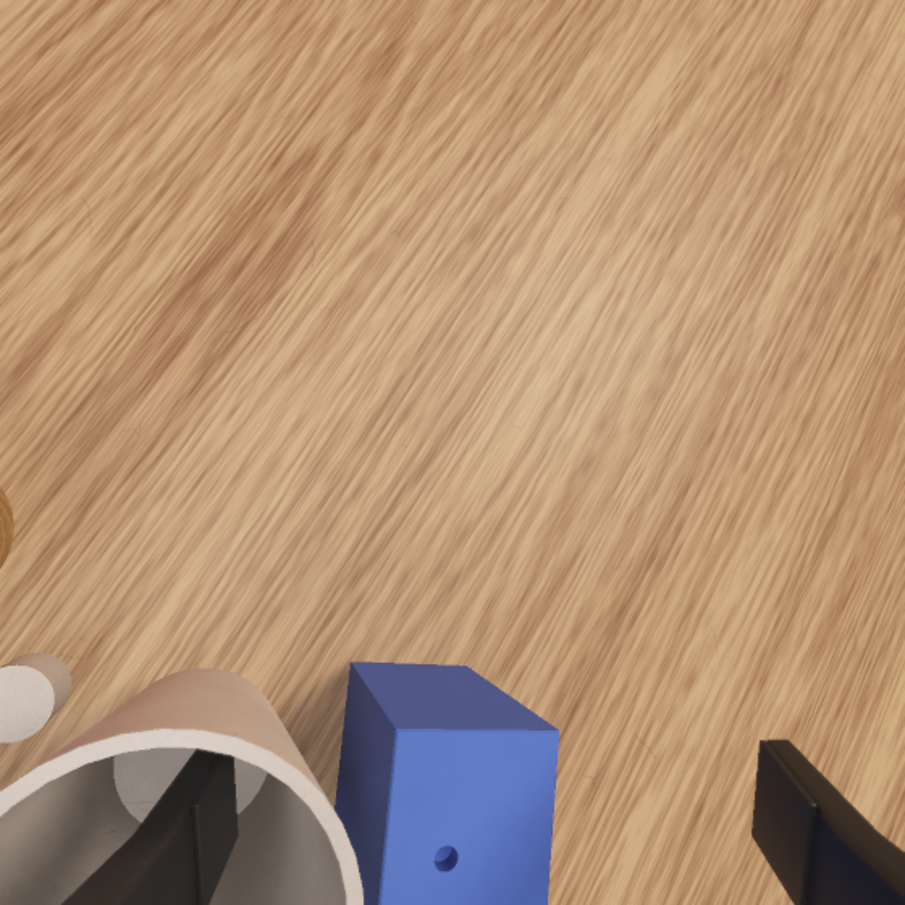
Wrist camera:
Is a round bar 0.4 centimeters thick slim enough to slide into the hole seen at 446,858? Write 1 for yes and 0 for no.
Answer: 1
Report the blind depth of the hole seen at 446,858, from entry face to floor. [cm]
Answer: About 0.5 centimeters
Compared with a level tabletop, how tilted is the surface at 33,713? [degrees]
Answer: About 0 deg
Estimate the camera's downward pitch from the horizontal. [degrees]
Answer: About 72 deg
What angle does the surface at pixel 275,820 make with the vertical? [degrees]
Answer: About 6 deg
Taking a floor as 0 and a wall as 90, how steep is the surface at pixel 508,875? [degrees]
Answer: About 0 deg
